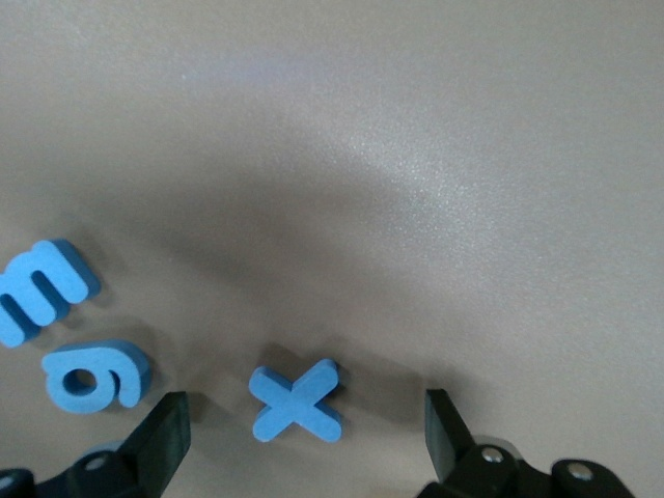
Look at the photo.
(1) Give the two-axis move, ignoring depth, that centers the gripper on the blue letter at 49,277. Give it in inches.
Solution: 3.4 inches to the left, 2.1 inches up.
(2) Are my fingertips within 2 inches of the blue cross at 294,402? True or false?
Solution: True.
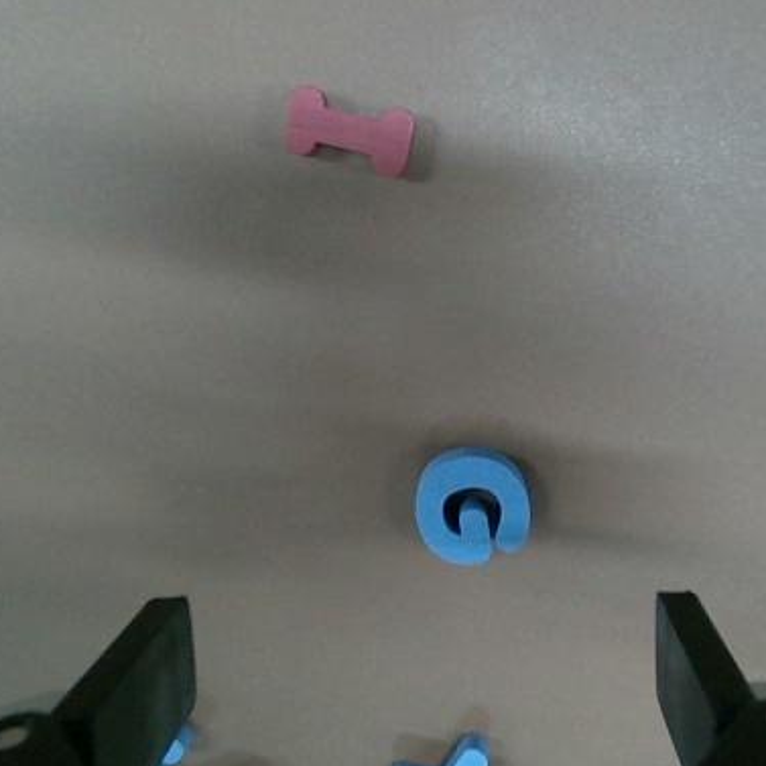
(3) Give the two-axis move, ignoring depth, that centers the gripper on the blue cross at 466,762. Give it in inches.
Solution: 0.3 inches to the right, 3.0 inches down.
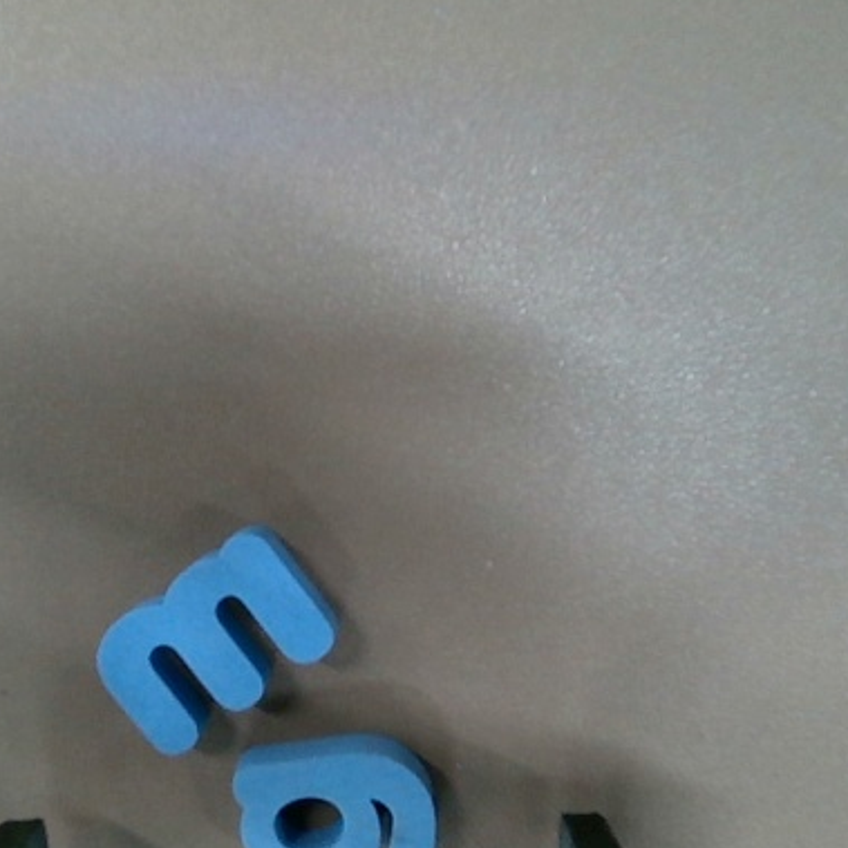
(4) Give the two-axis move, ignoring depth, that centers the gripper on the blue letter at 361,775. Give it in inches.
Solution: 0.4 inches to the right, 0.8 inches up.
